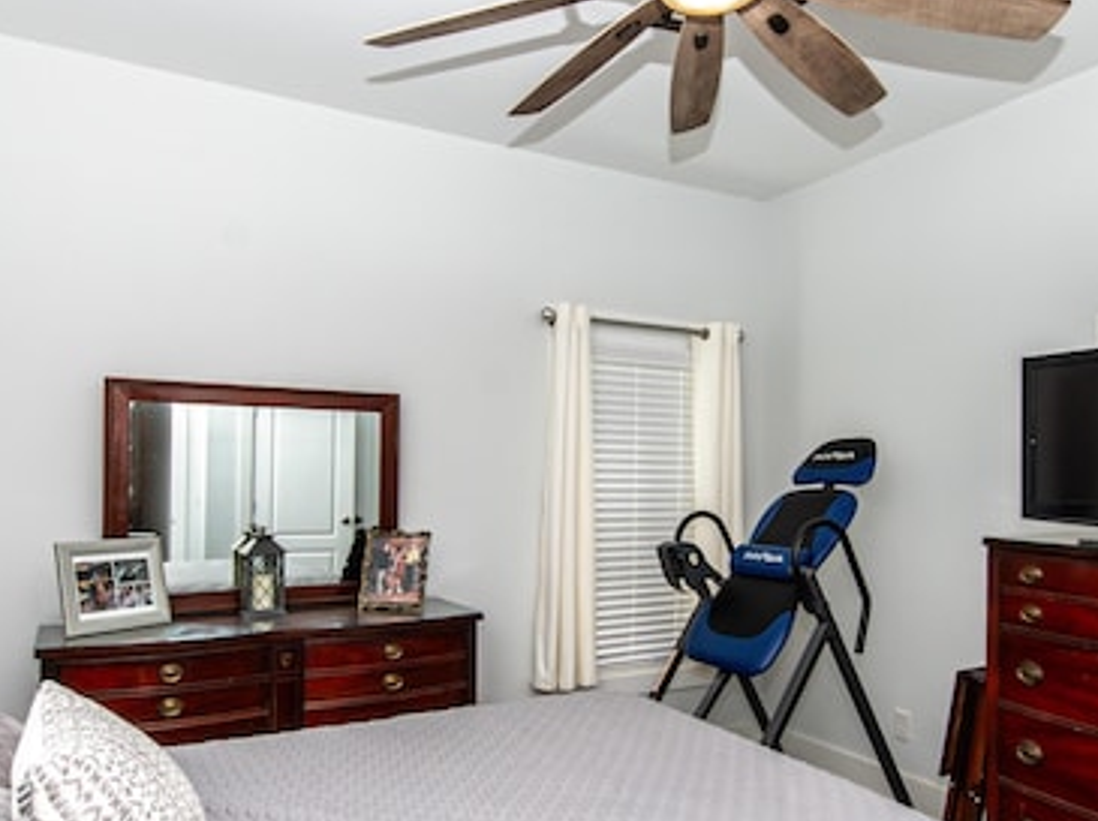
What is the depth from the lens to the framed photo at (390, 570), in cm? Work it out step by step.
Opposite edges: (394, 530), (394, 611)
True size across the view ≈ 29.7 cm
Size in pixels = 611 − 530 = 81 px
Focal length ≈ 890 px
Distance from the camera = focal length × true size ÷ size in pixels = 890 × 29.7 ÷ 81 = 326.3 cm
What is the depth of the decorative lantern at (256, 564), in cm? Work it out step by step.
Opposite edges: (259, 525), (259, 616)
True size across the view ≈ 31.7 cm
Size in pixels = 616 − 525 = 91 px
Distance from the camera = focal length × true size ÷ size in pixels = 890 × 31.7 ÷ 91 = 310.0 cm
